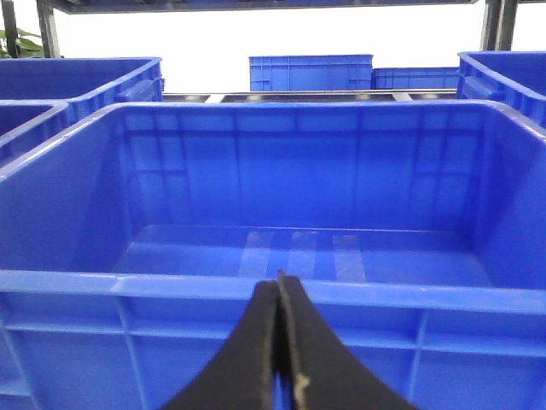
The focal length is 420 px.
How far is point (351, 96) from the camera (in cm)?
111.8
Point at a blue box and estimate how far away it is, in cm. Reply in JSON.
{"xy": [288, 73], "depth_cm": 148.3}
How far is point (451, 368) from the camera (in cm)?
20.4
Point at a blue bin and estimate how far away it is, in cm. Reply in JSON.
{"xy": [145, 219], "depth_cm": 53.9}
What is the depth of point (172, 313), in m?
0.200
